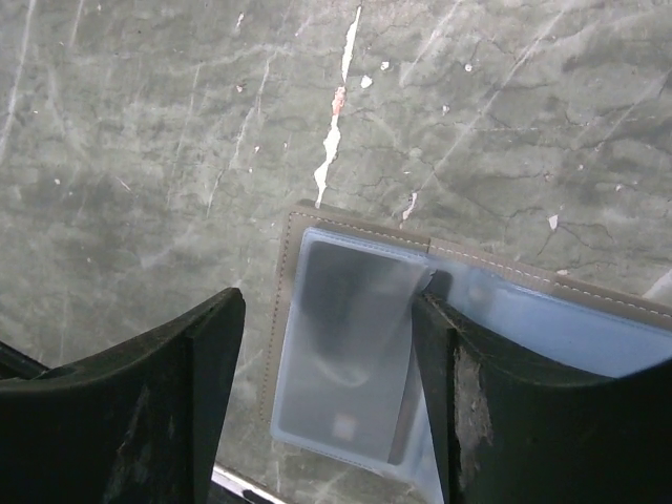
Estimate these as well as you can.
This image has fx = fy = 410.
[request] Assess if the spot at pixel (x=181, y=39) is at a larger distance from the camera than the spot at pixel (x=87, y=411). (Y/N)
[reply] Y
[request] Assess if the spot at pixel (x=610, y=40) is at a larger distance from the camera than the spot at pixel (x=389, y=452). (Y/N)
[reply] N
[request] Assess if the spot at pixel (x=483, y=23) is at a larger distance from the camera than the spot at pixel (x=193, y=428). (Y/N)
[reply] Y
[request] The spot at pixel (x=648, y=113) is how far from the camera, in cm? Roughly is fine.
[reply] 12 cm
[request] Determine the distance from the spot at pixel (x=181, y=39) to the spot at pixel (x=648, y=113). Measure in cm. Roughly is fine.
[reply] 18 cm
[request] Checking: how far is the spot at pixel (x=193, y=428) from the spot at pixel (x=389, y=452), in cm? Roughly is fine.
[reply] 10 cm
